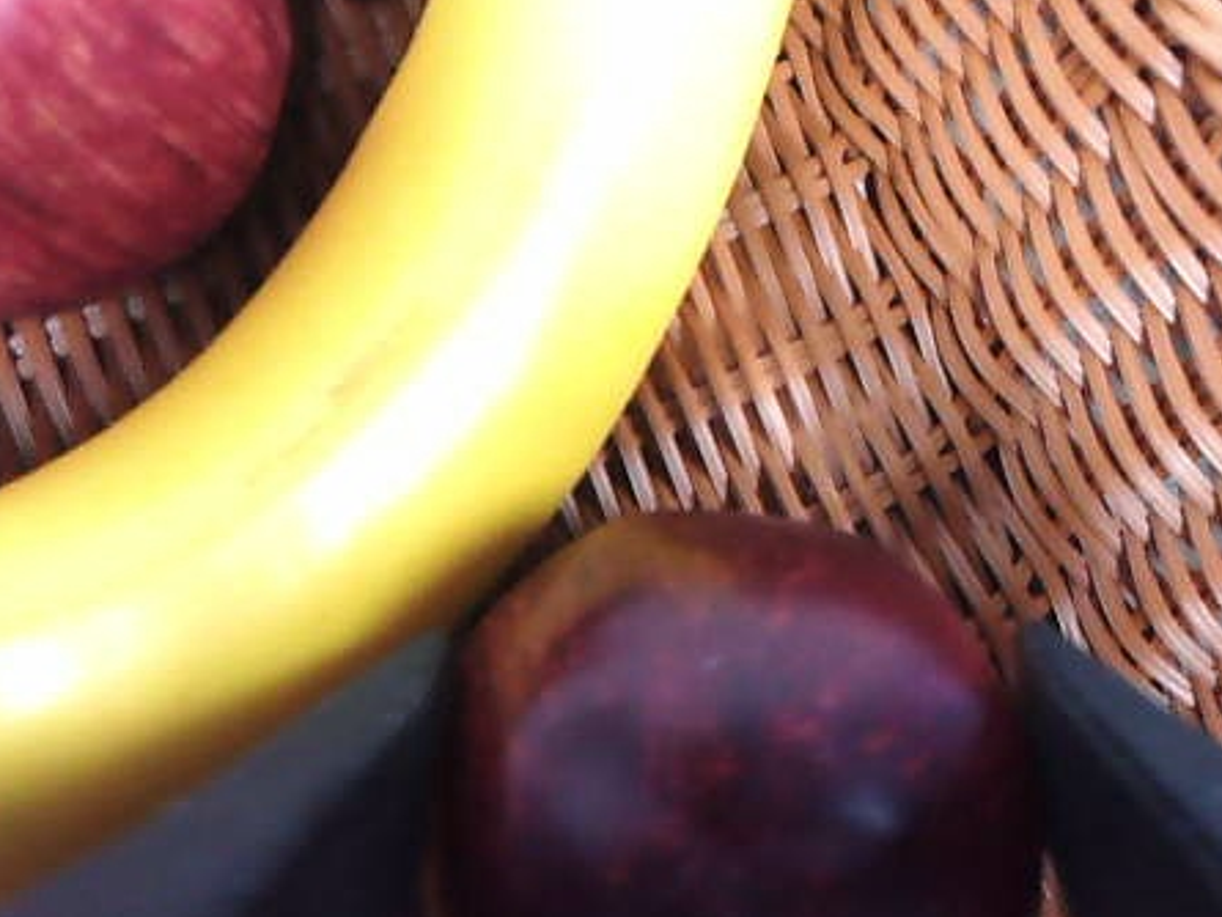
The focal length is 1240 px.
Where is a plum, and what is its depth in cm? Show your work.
Location: (742, 759)
Endpoints: (451, 765), (1028, 765)
Size in the image = 1028 - 451 = 577 px
Physical size ≈ 4.9 cm
Depth = focal length × physical size / size in the image = 1240 × 4.9 / 577 = 10.5 cm
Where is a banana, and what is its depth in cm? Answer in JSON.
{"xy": [473, 311], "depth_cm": 12.9}
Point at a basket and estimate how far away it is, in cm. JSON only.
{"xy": [1130, 336], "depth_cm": 15.2}
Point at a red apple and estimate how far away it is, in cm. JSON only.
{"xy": [45, 9], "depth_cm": 12.1}
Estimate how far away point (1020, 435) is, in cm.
17.2
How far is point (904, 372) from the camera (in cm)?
18.0
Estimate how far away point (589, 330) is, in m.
0.135
